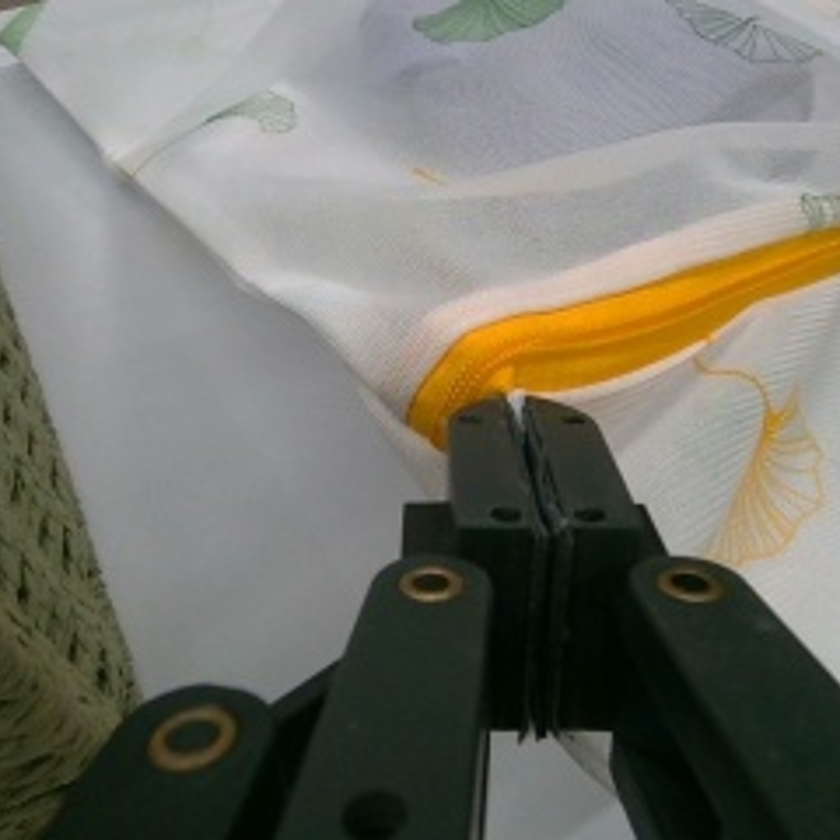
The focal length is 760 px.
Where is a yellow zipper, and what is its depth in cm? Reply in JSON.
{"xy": [565, 348], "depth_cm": 14.0}
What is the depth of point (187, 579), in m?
0.176
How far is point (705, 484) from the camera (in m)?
0.160
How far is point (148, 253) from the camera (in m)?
0.263
